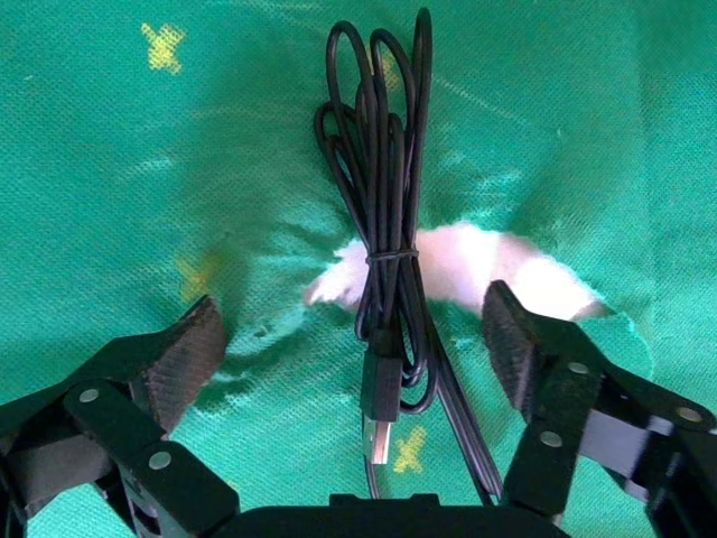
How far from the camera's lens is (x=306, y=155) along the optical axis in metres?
0.151

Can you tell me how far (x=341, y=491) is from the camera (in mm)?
156

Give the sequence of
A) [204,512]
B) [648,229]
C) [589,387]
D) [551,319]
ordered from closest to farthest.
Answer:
[204,512] < [589,387] < [551,319] < [648,229]

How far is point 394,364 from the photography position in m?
0.139

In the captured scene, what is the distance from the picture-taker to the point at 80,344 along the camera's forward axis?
0.138 meters

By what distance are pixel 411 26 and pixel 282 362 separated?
11.4 centimetres

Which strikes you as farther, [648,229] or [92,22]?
[648,229]

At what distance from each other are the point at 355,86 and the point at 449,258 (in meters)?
0.062

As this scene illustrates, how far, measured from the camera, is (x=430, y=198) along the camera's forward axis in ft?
0.527

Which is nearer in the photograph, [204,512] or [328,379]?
[204,512]

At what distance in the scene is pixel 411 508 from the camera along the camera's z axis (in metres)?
0.071

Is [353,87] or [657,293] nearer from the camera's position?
[353,87]

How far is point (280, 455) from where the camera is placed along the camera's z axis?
152mm

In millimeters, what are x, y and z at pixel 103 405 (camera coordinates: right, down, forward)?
(-50, 27, 92)

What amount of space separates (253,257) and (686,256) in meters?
0.153

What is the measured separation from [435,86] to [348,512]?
13.3 cm

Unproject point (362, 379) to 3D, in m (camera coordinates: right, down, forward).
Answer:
(0.001, 0.033, 0.146)

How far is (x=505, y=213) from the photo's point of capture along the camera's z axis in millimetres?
166

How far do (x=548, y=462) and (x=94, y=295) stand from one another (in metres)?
0.125

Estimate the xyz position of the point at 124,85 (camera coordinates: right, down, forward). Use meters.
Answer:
(-0.069, -0.054, 0.139)

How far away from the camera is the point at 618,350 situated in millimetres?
177

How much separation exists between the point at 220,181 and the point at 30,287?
0.063 meters

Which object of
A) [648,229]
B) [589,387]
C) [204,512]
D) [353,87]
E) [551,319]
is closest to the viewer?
[204,512]
